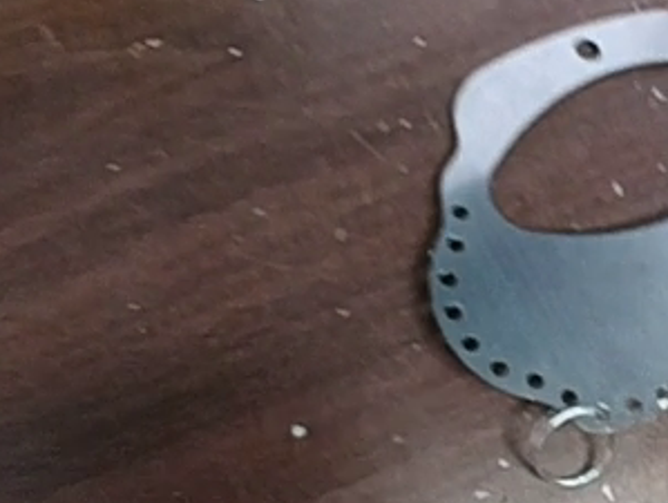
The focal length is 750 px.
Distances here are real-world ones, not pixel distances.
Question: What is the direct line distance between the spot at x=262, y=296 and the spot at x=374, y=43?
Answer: 3.2 inches

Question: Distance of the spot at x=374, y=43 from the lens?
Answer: 8.5 inches

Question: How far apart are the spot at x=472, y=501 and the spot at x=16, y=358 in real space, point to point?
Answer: 4.7 inches

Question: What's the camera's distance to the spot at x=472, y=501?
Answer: 7.1 inches

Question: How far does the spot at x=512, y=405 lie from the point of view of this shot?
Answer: 7.4 inches

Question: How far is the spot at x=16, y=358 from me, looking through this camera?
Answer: 7.1 inches

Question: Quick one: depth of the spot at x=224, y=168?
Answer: 7.8 inches

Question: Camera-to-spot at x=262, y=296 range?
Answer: 7.5 inches

